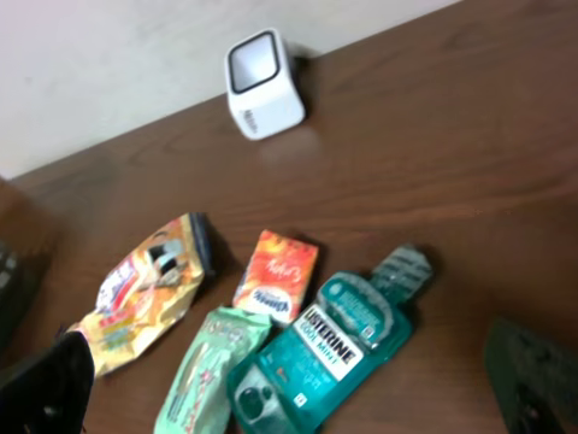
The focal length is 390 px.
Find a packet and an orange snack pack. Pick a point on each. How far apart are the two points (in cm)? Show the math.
Packet: pixel (149, 287), depth ≈ 37.8 cm
Orange snack pack: pixel (270, 294), depth ≈ 31.5 cm
Gap across the image ≈ 11.8 cm
Depth gap = 37.8 − 31.5 = 6.3 cm
Distance = √(gap across the image² + depth gap²) = √(11.8² + 6.3²) = 13.4 cm
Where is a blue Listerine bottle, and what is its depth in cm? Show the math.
Location: (290, 383)
Opposite edges: (305, 311), (366, 376)
Span in pixels = √((366 − 305)² + (376 − 311)²) = 89 px
Actual span ≈ 6.1 cm
Depth = focal length × actual span ÷ span in pixels = 390 × 6.1 ÷ 89 = 26.7 cm
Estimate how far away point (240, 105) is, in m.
0.484
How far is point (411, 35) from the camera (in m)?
0.501
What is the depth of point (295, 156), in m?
0.466
